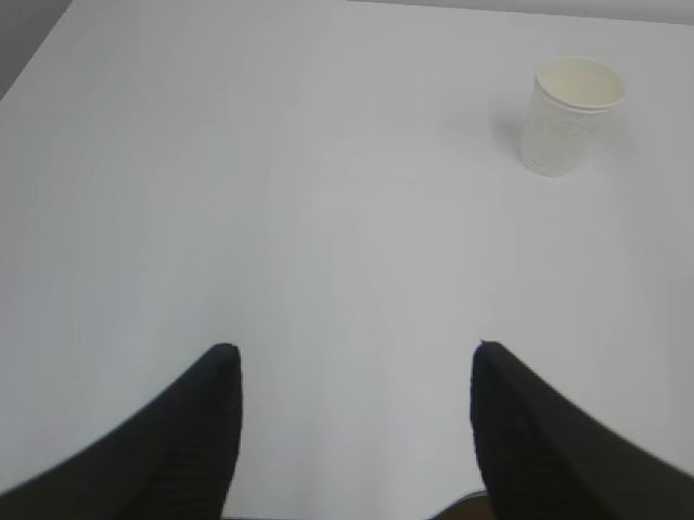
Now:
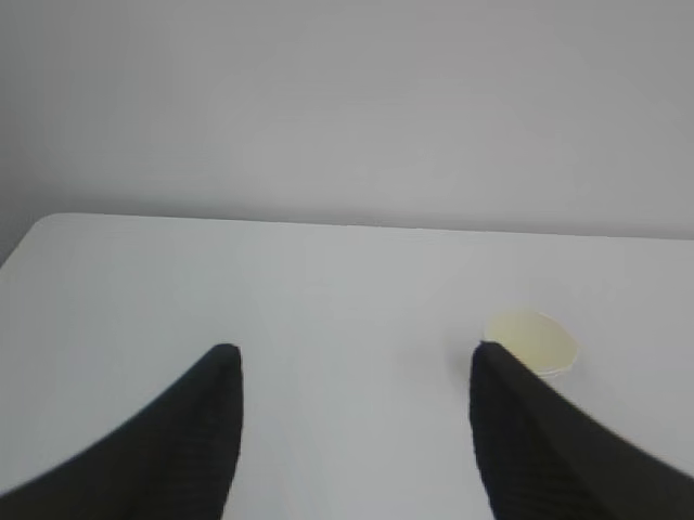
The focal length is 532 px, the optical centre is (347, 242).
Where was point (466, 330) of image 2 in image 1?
[515, 105]
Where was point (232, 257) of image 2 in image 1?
[279, 36]
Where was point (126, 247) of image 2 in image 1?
[174, 25]
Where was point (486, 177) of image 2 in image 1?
out of view
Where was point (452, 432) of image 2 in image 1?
[494, 186]
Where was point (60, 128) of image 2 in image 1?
out of view
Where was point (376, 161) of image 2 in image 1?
out of view
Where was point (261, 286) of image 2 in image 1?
[309, 63]
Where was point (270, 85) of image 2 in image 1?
out of view
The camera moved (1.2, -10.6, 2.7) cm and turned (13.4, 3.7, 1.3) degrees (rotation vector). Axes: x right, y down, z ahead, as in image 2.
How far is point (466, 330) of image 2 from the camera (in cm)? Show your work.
In image 1: (515, 105)
Lens distortion: small
Corrected for the turn = (515, 105) rotated by (-13.4, -3.7, -1.3) degrees = (472, 230)
Disparity in y = 230 - 330 = -100 px
Pixels from centre = 230 - 242 = -12 px
Depth = (focal length · move down - pixels from centre · move ahead) / disparity = (532 · (-10.6) - (-12) · 2.7) / (-100) = (-5639.2 - (-32.4)) / (-100) = -5606.8 / (-100) = 56.1 cm
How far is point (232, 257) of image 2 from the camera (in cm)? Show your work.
In image 1: (279, 36)
Lens distortion: small
Corrected for the turn = (279, 36) rotated by (-13.4, -3.7, -1.3) degrees = (246, 170)
Disparity in y = 170 - 257 = -87 px
Pixels from centre = 170 - 242 = -72 px
Depth = (focal length · move down - pixels from centre · move ahead) / disparity = (532 · (-10.6) - (-72) · 2.7) / (-87) = (-5639.2 - (-194.4)) / (-87) = -5444.8 / (-87) = 62.6 cm
